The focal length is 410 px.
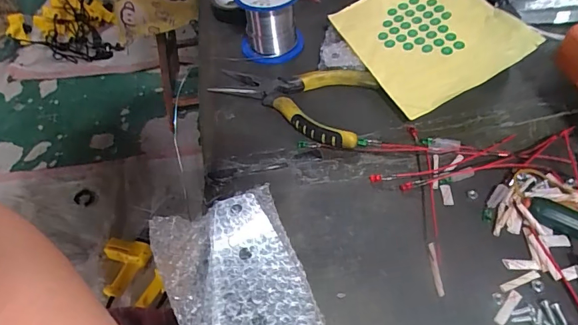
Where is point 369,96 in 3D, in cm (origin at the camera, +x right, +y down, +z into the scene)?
(7.5, -6.1, 38.5)

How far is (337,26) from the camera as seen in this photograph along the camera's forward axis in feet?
1.371

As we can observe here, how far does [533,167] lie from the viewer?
0.315 metres

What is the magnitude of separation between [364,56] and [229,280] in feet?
0.804

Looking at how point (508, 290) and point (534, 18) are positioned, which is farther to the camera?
point (534, 18)

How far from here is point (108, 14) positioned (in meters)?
2.120

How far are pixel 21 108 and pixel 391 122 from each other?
186.1cm

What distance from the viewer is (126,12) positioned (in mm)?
1130

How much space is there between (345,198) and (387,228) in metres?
0.039

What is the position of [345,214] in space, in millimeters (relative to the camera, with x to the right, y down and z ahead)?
(42, 38, 307)

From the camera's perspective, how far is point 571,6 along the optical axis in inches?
16.72

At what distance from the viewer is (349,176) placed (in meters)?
0.326

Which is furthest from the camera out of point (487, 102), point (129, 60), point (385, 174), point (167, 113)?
point (129, 60)

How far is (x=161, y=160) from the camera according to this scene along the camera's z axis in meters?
1.368

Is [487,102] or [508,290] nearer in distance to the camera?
[508,290]

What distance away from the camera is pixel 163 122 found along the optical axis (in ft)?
5.157

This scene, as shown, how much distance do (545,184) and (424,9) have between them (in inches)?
7.95

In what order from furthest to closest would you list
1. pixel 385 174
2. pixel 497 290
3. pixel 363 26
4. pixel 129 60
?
pixel 129 60
pixel 363 26
pixel 385 174
pixel 497 290

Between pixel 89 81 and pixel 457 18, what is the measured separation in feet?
5.965

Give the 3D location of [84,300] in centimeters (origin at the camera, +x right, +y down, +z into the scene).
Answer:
(-11.3, 7.6, 23.0)

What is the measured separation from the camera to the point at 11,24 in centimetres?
207.7

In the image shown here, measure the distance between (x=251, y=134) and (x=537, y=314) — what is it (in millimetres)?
245

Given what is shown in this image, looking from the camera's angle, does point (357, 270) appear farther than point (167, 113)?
No
